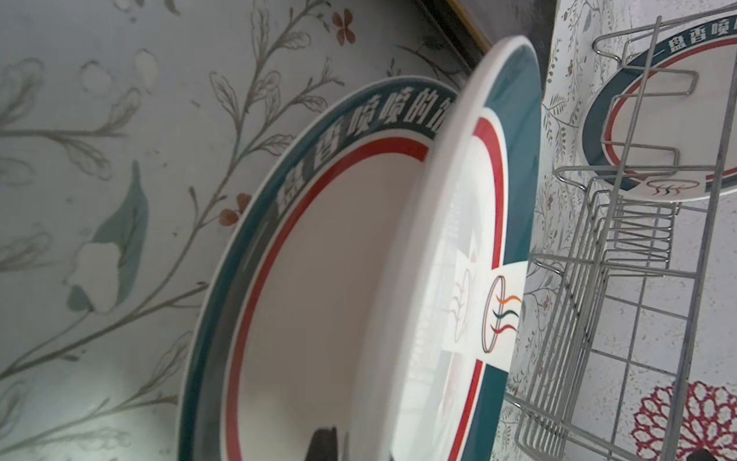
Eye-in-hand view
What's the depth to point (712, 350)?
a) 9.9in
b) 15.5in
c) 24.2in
c) 24.2in
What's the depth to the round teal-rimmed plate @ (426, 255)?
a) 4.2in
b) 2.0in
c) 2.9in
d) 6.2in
c) 2.9in
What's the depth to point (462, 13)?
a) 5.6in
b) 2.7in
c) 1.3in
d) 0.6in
a) 5.6in
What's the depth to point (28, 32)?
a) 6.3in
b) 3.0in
b) 3.0in
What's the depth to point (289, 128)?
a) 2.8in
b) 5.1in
b) 5.1in
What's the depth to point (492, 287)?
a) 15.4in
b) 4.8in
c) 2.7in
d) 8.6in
d) 8.6in
